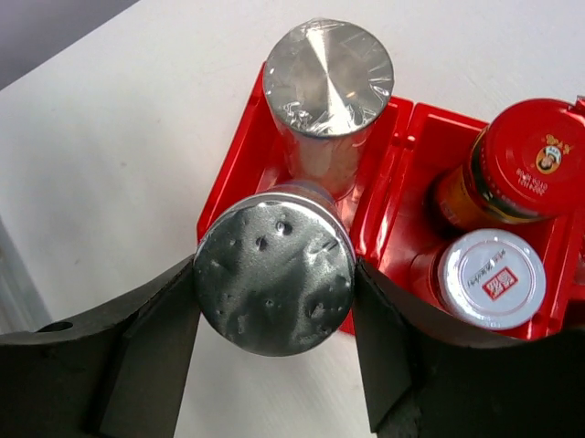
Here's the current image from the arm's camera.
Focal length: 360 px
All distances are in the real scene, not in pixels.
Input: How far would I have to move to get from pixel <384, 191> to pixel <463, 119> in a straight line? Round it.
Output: 8 centimetres
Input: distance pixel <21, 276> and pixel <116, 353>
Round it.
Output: 35 centimetres
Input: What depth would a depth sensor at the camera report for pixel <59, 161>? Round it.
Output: 36 centimetres
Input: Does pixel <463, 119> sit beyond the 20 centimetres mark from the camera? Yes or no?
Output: Yes
